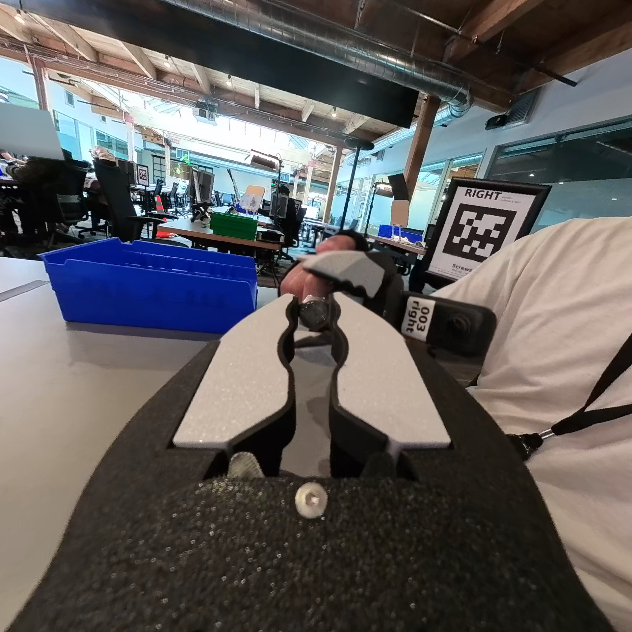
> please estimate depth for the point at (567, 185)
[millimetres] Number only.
3291
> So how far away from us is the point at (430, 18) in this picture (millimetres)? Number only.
2716
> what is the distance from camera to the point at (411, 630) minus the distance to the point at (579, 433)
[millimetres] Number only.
-265
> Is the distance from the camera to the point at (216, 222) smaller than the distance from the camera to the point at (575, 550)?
No
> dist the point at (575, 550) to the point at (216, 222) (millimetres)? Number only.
1834
